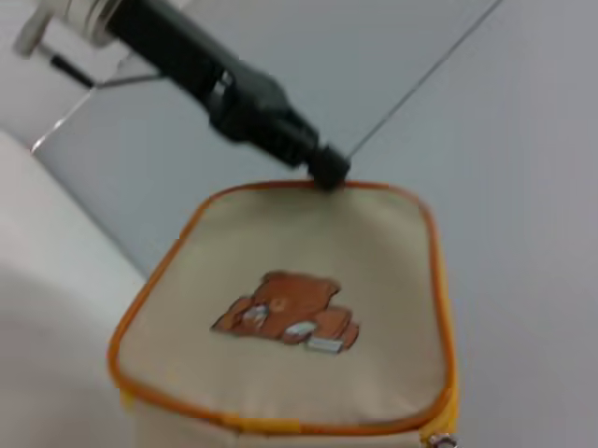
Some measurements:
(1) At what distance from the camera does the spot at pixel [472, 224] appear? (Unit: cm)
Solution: 62 centimeters
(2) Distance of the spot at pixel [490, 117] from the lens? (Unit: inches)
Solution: 26 inches
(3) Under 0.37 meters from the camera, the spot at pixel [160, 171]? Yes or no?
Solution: no
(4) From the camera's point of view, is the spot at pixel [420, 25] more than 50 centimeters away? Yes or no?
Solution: yes
